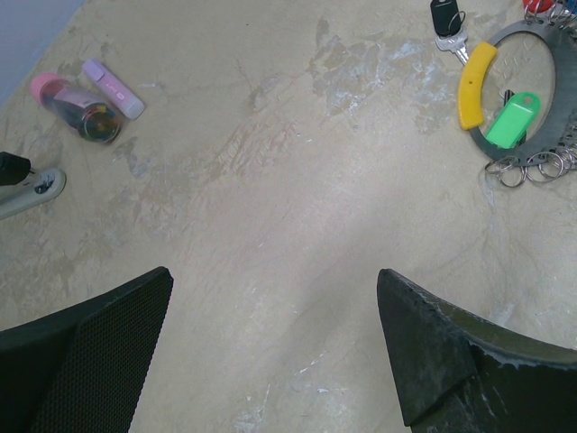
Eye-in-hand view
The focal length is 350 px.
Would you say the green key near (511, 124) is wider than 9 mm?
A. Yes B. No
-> A.
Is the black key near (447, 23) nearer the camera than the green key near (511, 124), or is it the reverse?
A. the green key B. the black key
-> A.
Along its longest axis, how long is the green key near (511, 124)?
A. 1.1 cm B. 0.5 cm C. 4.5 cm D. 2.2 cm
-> C.
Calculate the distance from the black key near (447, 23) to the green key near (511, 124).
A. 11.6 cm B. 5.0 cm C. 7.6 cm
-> A.
